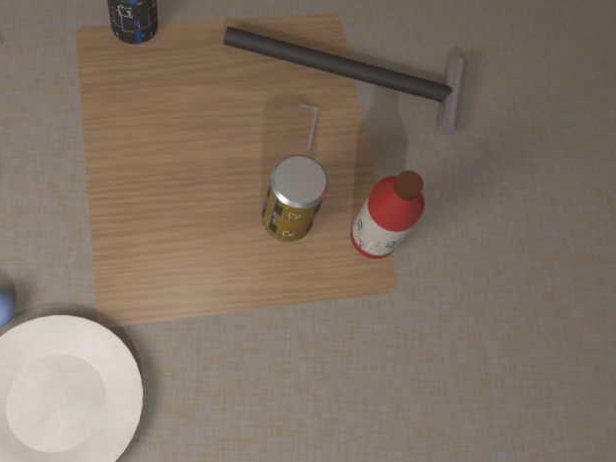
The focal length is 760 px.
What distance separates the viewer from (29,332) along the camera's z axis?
848 mm

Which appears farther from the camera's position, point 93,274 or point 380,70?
point 380,70

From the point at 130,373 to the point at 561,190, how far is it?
616mm

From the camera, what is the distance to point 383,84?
1033 mm

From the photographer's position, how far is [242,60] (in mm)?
1030

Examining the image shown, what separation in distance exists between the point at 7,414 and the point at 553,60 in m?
0.870

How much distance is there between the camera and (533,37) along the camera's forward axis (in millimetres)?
1118

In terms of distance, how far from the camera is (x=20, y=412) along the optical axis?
32.64 inches

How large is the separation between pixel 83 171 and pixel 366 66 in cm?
39.8

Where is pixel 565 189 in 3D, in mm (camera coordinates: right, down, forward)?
(352, -56, 1036)

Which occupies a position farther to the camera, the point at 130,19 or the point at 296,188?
the point at 130,19

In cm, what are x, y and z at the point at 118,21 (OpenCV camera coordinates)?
(-24.3, -26.9, 96.7)

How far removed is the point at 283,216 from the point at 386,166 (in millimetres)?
203

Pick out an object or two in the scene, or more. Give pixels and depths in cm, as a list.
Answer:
- can [294,197]: 83.8 cm
- hammer [365,72]: 102.5 cm

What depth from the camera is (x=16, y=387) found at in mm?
838

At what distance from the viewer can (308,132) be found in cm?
100.7

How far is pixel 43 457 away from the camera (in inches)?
32.07
